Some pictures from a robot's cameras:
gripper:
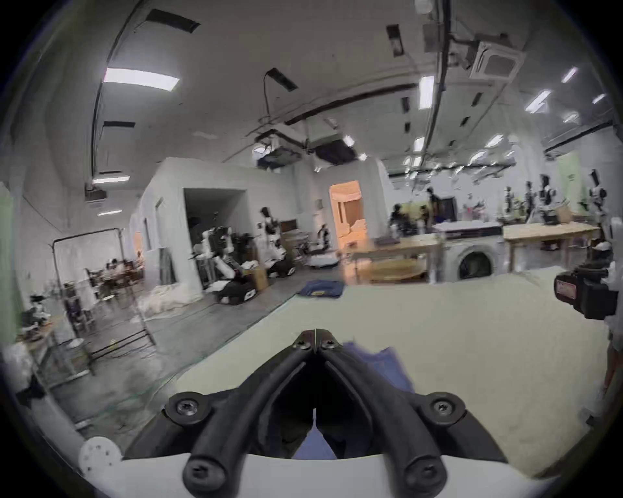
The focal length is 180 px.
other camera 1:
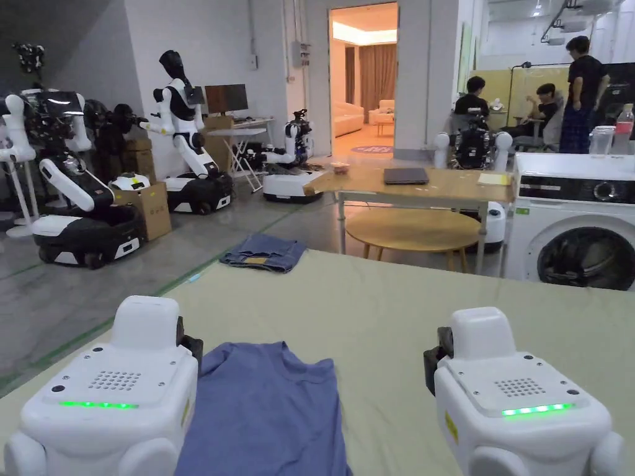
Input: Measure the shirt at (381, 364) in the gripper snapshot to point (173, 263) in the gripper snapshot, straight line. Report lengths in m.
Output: approx. 4.16 m
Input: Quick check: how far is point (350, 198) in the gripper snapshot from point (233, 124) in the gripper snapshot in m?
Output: approx. 5.15 m
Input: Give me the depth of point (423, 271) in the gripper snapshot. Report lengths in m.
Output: approx. 1.59 m
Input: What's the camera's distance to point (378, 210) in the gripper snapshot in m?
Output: approx. 5.96 m
